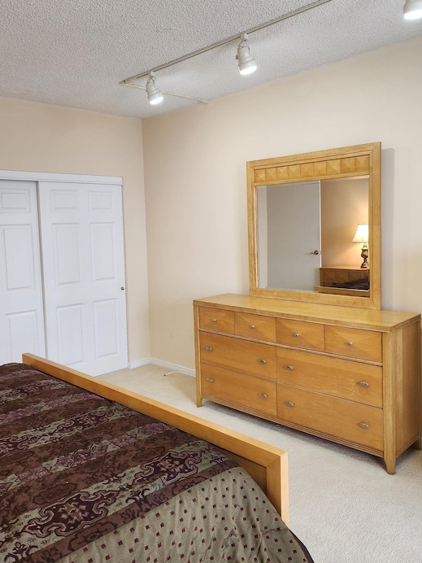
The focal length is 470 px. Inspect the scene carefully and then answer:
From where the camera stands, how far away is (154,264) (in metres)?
4.99

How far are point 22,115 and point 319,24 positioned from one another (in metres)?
2.62

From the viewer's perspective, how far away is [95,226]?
182 inches

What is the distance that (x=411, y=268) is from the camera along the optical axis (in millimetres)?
3082

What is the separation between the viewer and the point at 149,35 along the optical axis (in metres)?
2.70

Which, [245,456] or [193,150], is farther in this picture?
[193,150]

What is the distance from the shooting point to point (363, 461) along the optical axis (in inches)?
117

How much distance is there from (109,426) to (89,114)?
3.40m

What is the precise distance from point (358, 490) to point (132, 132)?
3813 mm

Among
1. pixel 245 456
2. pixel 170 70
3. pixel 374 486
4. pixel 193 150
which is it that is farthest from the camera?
pixel 193 150

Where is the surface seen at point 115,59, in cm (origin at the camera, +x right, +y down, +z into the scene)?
(-64, -148, 307)

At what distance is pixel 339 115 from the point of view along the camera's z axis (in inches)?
131

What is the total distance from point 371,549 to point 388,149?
2312 millimetres

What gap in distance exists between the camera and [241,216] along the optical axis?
13.4ft

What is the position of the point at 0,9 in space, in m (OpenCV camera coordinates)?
(-1.07, -1.38, 2.30)

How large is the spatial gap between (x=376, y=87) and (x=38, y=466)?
2968mm

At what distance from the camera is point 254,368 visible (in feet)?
11.5

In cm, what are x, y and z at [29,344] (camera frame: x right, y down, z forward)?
(-162, 56, 420)

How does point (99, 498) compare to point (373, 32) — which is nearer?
point (99, 498)

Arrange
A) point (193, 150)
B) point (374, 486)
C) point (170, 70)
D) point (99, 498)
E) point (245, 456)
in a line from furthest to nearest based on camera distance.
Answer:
point (193, 150) → point (170, 70) → point (374, 486) → point (245, 456) → point (99, 498)

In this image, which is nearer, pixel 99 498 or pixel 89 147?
pixel 99 498

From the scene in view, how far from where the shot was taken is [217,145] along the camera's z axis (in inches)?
166

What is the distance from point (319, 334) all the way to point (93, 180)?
270 centimetres
